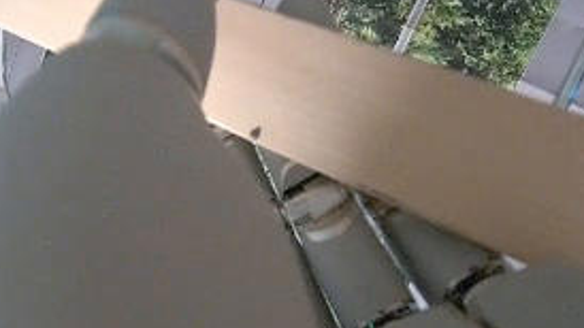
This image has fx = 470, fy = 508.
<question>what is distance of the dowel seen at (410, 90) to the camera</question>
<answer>0.117 m.</answer>
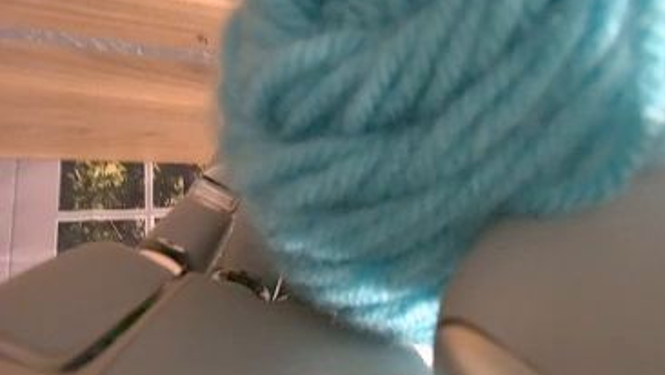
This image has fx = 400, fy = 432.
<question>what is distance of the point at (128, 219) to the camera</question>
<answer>0.627 m.</answer>
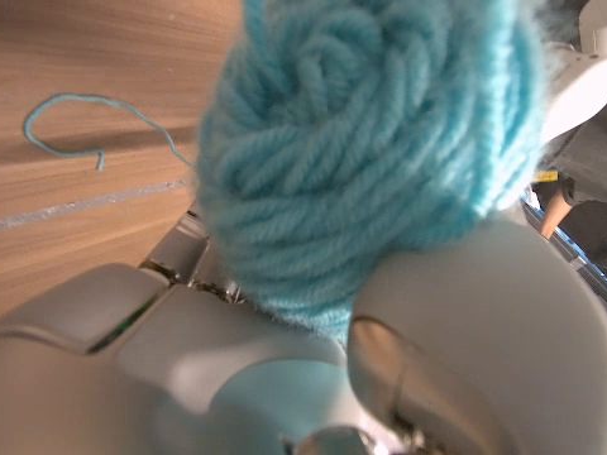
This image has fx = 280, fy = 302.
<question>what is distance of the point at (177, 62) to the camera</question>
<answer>0.321 m.</answer>
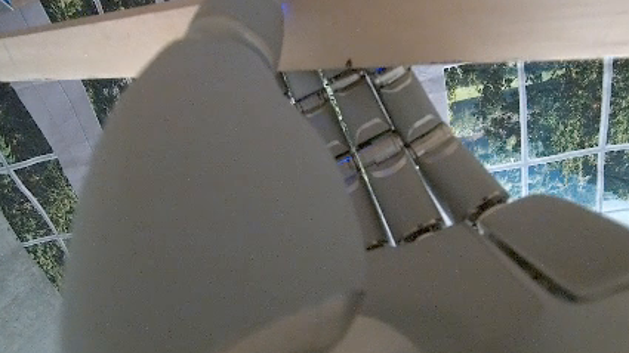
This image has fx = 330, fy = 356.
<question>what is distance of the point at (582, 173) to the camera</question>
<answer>0.629 m.</answer>
